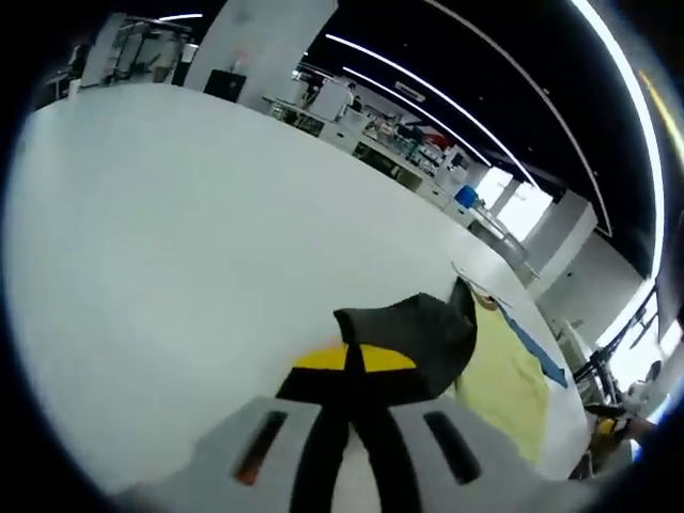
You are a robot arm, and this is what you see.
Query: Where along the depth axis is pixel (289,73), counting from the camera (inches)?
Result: I'd say 85.2 inches.
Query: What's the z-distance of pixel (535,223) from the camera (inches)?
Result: 166.9 inches or so.
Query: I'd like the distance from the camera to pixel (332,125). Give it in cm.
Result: Maybe 199.4 centimetres.
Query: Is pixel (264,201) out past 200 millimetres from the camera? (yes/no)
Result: yes
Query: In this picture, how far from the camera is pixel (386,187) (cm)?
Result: It's roughly 78.7 centimetres from the lens.
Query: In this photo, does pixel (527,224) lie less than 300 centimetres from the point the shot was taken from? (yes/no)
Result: no
